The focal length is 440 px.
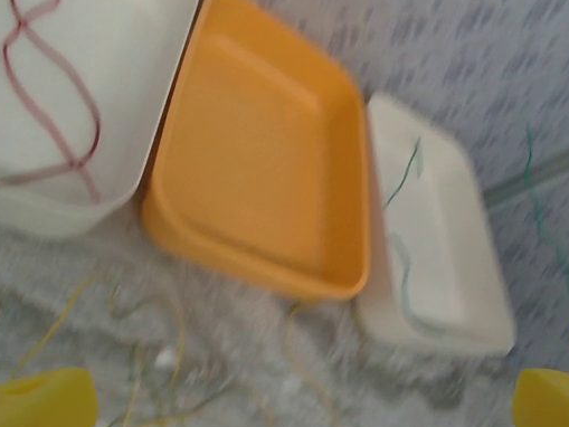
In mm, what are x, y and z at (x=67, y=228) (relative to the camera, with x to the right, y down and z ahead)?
(-163, 12, 333)

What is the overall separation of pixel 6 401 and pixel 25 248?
0.309 metres

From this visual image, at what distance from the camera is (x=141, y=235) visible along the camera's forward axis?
40.7 cm

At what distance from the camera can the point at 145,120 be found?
41.2 cm

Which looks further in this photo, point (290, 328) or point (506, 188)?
point (506, 188)

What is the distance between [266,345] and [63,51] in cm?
35.2

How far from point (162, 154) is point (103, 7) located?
236mm

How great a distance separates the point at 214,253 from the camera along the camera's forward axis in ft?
1.216

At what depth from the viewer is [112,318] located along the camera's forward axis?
36.0 cm

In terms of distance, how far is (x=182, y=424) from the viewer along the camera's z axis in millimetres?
357

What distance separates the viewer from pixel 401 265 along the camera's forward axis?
626 mm

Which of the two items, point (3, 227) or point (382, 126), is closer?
point (3, 227)

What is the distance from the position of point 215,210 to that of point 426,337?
0.271 meters

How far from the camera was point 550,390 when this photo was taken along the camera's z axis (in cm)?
7.8

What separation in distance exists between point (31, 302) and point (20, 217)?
66 millimetres

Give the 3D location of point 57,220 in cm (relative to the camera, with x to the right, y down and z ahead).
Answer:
(-16.1, 0.5, 31.4)

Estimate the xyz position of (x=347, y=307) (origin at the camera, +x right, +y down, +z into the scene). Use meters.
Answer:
(0.076, 0.115, 0.529)

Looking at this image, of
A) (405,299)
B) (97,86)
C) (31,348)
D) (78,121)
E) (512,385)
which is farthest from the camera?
(512,385)

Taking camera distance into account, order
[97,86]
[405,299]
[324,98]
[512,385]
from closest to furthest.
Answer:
[97,86] → [405,299] → [324,98] → [512,385]

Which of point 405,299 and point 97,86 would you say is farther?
point 405,299

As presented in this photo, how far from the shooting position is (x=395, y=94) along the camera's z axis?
0.690 m

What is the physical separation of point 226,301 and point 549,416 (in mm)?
373

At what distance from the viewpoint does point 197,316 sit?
1.332 feet
